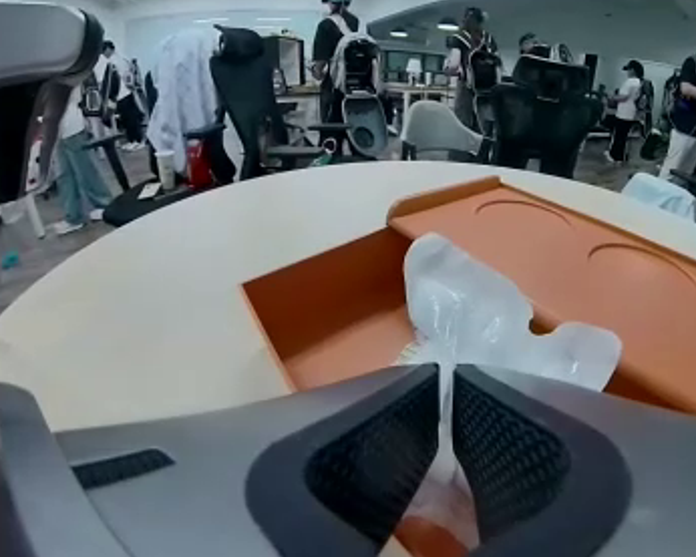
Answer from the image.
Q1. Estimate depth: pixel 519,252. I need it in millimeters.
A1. Maybe 183 millimeters.

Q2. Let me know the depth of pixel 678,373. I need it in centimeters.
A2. 9.0 centimeters from the camera.

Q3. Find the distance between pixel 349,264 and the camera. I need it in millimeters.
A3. Roughly 228 millimeters.

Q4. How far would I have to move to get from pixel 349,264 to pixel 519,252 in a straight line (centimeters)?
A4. About 12.3 centimeters.

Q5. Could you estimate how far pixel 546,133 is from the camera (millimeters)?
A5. About 1037 millimeters.

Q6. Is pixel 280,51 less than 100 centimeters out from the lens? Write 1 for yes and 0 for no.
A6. 0

